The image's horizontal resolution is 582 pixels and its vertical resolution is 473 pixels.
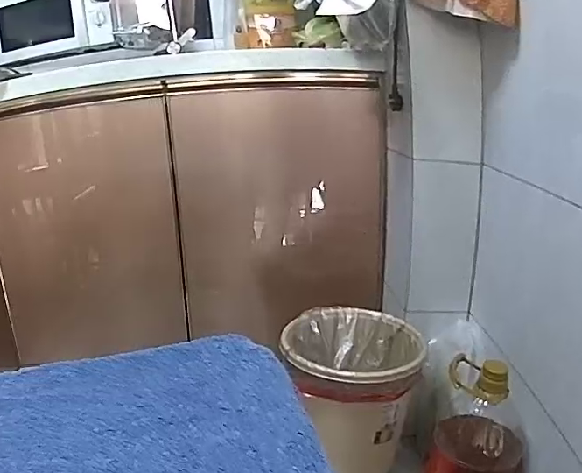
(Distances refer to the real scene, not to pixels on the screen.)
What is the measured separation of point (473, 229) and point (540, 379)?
0.350 metres

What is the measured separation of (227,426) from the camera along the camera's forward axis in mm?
406

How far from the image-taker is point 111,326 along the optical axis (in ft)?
4.007

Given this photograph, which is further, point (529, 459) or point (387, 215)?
point (387, 215)

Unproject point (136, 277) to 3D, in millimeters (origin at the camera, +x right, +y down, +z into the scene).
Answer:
(-352, 89, 1193)

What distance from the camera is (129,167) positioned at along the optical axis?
112.7 cm

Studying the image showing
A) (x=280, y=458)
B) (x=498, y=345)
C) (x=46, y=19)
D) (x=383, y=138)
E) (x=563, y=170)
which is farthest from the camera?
(x=46, y=19)

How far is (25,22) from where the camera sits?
1497mm

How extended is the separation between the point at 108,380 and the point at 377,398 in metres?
0.540

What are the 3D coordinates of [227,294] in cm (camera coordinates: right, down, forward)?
(-14.6, 13.3, 122.4)

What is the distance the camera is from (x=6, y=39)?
59.26 inches

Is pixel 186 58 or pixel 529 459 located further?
pixel 186 58

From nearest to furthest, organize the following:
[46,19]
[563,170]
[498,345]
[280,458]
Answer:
1. [280,458]
2. [563,170]
3. [498,345]
4. [46,19]

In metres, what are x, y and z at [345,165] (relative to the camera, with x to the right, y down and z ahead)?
(0.121, -0.156, 1.166)

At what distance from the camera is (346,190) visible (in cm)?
118.3

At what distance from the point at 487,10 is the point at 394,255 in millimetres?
559

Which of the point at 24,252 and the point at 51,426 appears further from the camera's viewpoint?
the point at 24,252

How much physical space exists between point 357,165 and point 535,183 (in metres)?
0.449

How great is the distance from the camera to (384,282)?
1.228 m

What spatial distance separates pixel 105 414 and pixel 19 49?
4.940 feet

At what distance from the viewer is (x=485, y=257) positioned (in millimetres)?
998

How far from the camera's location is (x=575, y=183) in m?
0.673

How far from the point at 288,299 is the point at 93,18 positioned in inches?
40.61
